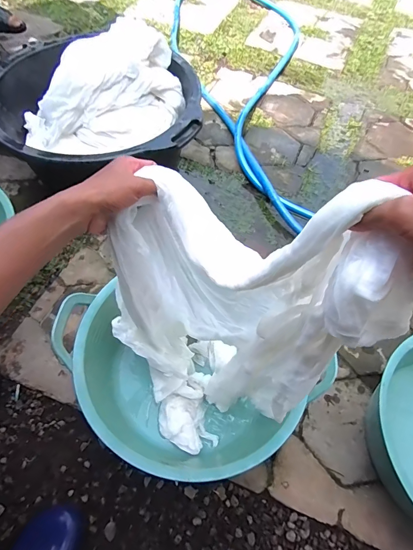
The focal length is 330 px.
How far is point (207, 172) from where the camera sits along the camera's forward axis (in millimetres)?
1035

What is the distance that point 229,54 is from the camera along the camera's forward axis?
141.9cm

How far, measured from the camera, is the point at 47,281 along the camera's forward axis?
2.586 feet

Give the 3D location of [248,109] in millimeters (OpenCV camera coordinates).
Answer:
(140, -557, 1146)

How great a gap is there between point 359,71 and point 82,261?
4.505ft

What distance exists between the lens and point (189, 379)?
649 mm

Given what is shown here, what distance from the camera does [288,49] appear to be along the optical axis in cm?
145.8

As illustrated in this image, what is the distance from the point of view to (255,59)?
4.621 feet

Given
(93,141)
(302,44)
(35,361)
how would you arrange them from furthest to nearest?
(302,44) > (93,141) > (35,361)

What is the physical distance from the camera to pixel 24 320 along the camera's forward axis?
0.720 m

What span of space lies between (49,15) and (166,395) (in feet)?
5.524

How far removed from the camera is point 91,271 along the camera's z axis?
81.6cm

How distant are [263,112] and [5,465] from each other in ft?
4.173

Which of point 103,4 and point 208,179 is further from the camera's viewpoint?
point 103,4

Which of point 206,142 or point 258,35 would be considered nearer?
point 206,142

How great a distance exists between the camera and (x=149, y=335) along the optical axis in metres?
0.547

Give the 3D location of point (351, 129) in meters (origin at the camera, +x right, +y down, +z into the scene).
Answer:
(0.519, -0.517, 1.214)

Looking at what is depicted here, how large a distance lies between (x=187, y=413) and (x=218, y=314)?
21.7cm

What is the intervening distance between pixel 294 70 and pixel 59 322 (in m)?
1.397

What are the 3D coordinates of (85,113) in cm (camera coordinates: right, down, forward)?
(-28.3, -37.5, 78.0)

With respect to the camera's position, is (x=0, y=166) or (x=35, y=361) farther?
(x=0, y=166)

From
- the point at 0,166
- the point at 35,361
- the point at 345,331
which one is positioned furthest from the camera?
the point at 0,166

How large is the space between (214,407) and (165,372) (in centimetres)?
13.6
